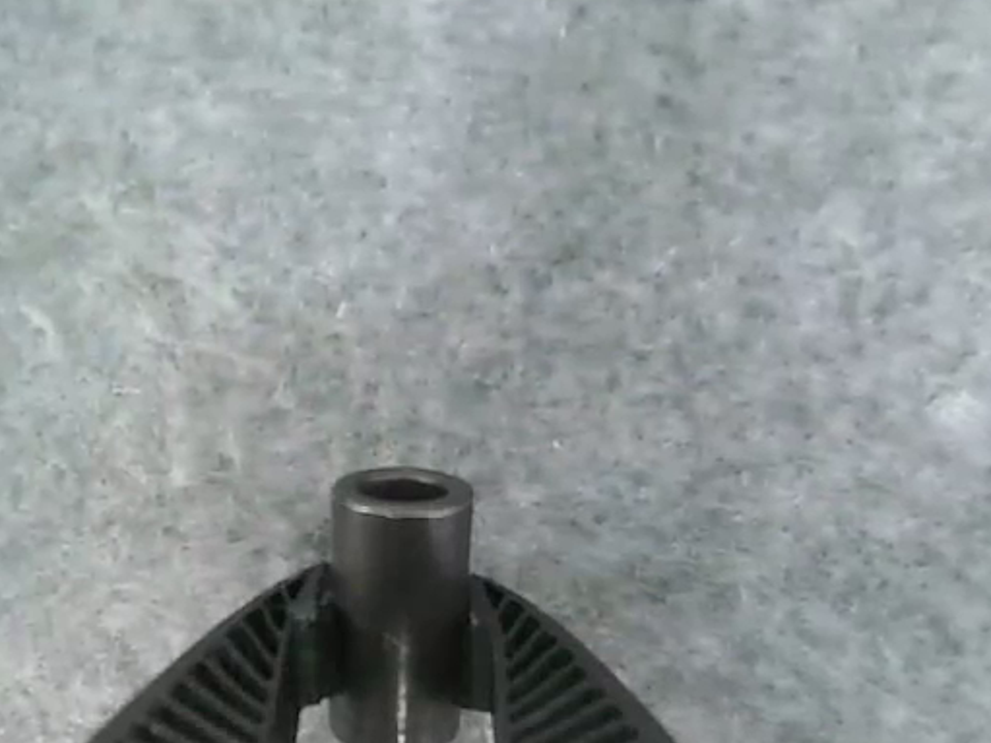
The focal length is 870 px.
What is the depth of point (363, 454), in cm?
14.2
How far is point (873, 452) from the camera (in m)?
0.139
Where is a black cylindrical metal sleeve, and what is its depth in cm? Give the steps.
Position in the image: (400, 571)
Edges: (343, 612), (467, 613)
Size in pixels = sqrt((467 - 343)**2 + (613 - 612)**2) = 124 px
Actual size ~ 1.7 cm
Depth = focal length * actual size / size in pixels = 870 * 1.7 / 124 = 11.9 cm
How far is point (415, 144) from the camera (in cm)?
14.4
